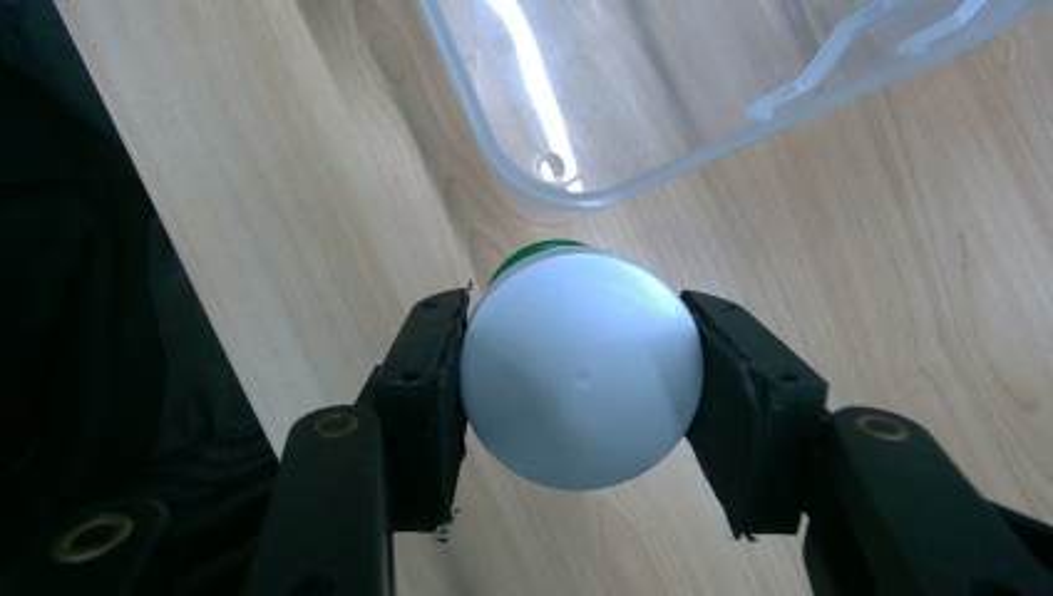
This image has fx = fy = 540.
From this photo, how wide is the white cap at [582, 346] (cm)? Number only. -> 3.7
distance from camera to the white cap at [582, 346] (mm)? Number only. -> 82
